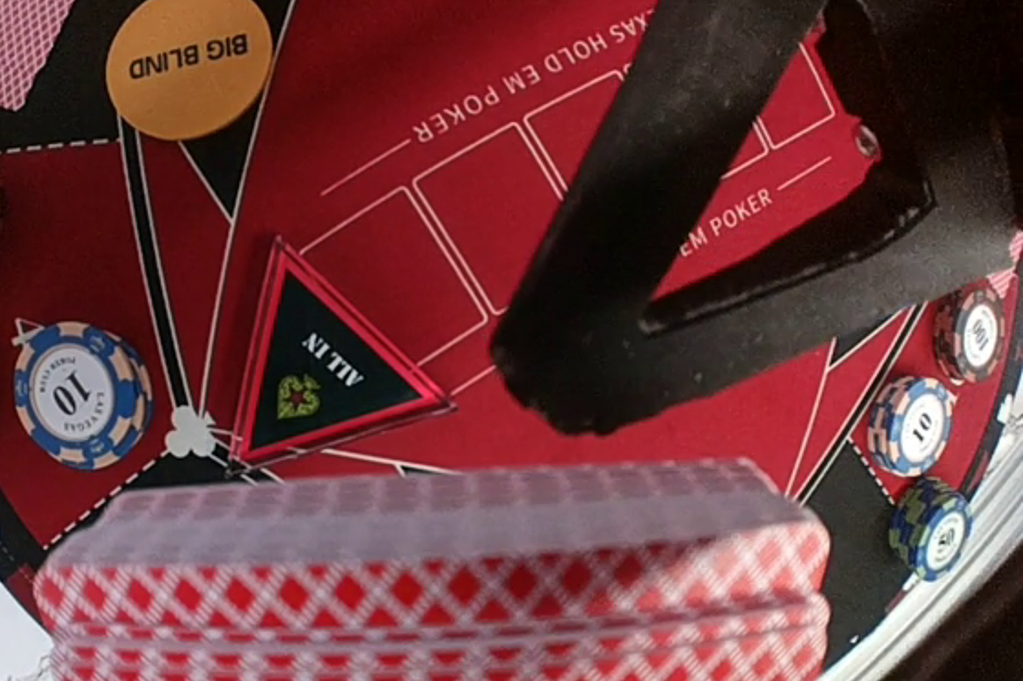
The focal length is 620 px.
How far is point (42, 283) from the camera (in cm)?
15.3
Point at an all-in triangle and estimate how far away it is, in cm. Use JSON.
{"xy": [326, 380], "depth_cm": 16.9}
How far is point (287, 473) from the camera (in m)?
0.18
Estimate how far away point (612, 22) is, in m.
0.15
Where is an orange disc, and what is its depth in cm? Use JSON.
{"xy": [189, 64], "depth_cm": 14.0}
